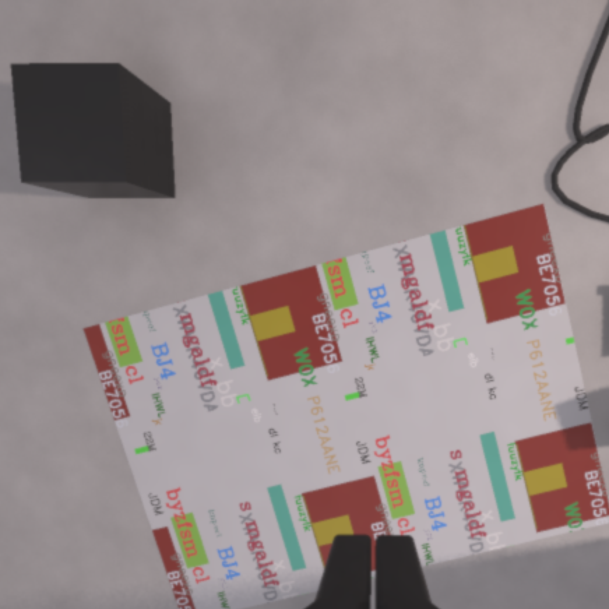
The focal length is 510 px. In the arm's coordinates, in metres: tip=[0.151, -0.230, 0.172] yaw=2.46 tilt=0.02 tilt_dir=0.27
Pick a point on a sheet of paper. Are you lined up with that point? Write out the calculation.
Sheet of paper: at (356, 412)
Spot straight below the gripper: (378, 384)
Offset right in the picture ≈ -0.014 m
Offset up in the picture ≈ -0.019 m
Picture right, in the arm's axes = (cos(yaw), sin(yaw)) = (cos(2.46), sin(2.46)) = (-0.777, 0.630)
Picture up, in the arm's axes = (-sin(yaw), cos(yaw)) = (-0.630, -0.777)
Move = offset right * picture right + offset up * picture up = -0.014 * (-0.777, 0.630) + (-0.019) * (-0.630, -0.777) = (0.023, 0.006) m
New position = tip + move = (0.151, -0.230) + (0.023, 0.006) = (0.174, -0.224) m
Distance to move = sqrt(0.023^2 + 0.006^2) = 0.024 m
Lined up (within 0.02 m)? 0.024 >= 0.02, so no
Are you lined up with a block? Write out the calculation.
Block: at (92, 130)
Spot straight below the gripper: (378, 384)
Offset right in the picture ≈ -0.141 m
Offset up in the picture ≈ 0.138 m
Picture right, in the arm's axes = (cos(yaw), sin(yaw)) = (cos(2.46), sin(2.46)) = (-0.777, 0.630)
Picture up, in the arm's axes = (-sin(yaw), cos(yaw)) = (-0.630, -0.777)
Move = offset right * picture right + offset up * picture up = -0.141 * (-0.777, 0.630) + 0.138 * (-0.630, -0.777) = (0.023, -0.196) m
New position = tip + move = (0.151, -0.230) + (0.023, -0.196) = (0.174, -0.426) m
Distance to move = sqrt(0.023^2 + (-0.196)^2) = 0.197 m
Lined up (within 0.02 m)? 0.197 >= 0.02, so no
